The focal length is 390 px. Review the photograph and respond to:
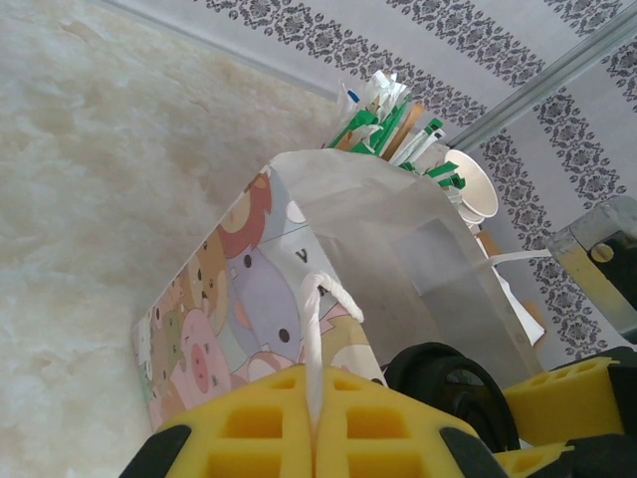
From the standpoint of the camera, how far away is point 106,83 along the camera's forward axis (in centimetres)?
44.9

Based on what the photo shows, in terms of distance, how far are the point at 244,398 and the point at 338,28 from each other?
0.672 m

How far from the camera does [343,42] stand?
653 millimetres

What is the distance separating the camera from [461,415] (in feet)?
0.565

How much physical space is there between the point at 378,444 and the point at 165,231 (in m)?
0.392

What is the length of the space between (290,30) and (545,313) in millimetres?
692

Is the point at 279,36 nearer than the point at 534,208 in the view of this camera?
Yes

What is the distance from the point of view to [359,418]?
0.072m

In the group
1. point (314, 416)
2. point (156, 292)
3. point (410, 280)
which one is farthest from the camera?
point (156, 292)

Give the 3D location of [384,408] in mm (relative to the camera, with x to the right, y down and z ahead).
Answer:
(13, 31, 72)

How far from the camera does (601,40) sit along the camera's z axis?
0.714m

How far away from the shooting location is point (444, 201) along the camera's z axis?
0.223m

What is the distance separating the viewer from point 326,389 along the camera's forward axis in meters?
0.078

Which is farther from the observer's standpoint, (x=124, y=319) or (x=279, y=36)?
(x=279, y=36)

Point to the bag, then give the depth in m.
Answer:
[239, 289], 0.192 m

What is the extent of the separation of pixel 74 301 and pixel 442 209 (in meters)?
0.309

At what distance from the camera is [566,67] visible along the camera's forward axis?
760mm

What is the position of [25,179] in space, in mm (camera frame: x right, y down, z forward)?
(-263, -57, 355)
